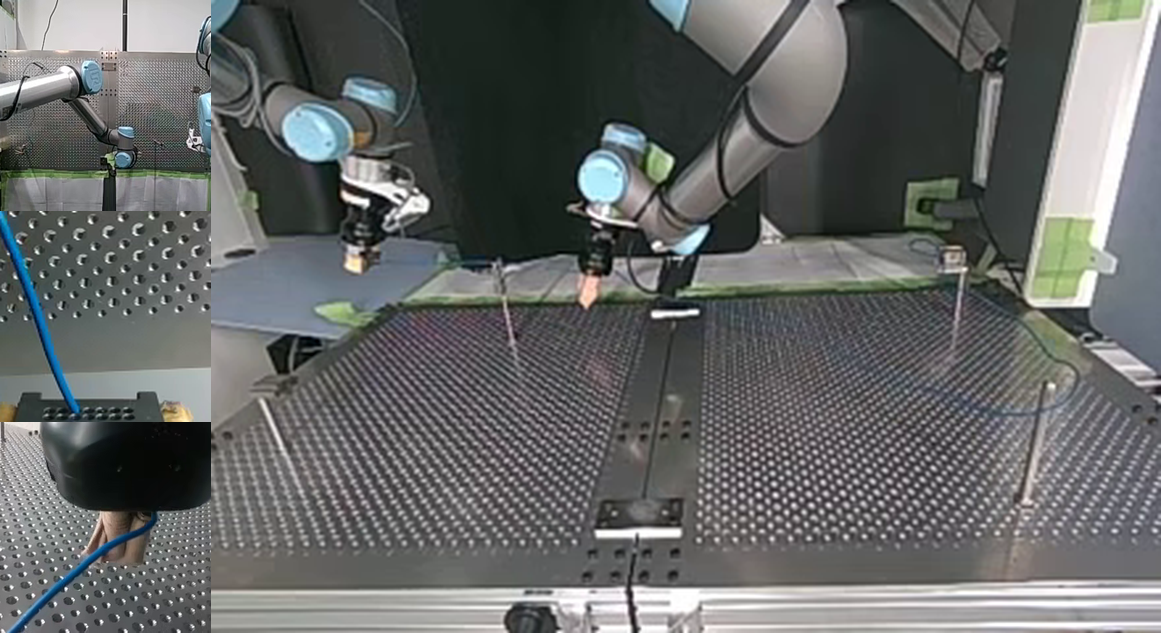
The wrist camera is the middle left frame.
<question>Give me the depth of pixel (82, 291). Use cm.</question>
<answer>It's roughly 33.3 centimetres from the lens.</answer>
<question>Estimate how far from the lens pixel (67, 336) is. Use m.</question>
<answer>Roughly 0.362 metres.</answer>
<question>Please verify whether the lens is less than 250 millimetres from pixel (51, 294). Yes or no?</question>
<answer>No</answer>
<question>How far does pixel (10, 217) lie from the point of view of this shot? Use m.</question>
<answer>It's roughly 0.296 metres from the lens.</answer>
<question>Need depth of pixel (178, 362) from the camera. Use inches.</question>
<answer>15.1 inches or so.</answer>
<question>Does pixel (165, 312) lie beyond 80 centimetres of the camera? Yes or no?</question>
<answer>No</answer>
